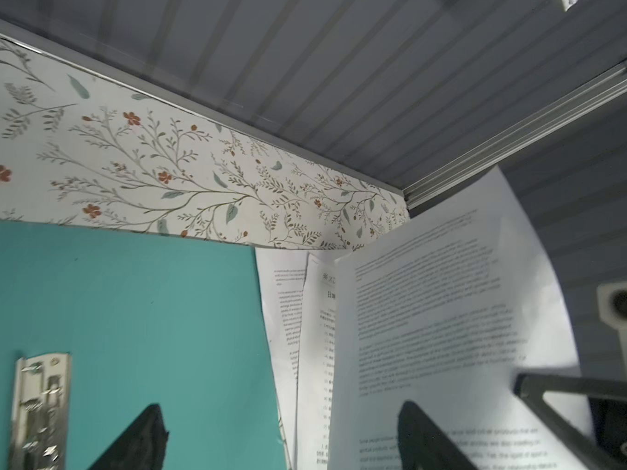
From the wrist camera's view, which side of the silver clip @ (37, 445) faces toward the gripper: right or left?
A: right
B: left
=> A: right
Scanning the gripper left-to-right across the camera view, does it line up with the silver clip before or after crossing where it is now?
A: after
B: before
=> B: before
